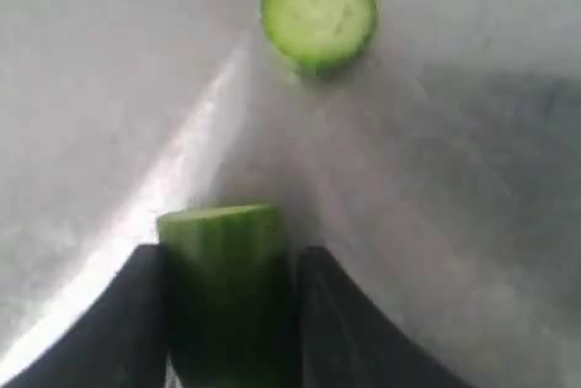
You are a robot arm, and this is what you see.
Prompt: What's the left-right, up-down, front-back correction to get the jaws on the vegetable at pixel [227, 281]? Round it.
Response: Left by 0.00 m; up by 0.01 m; back by 0.01 m.

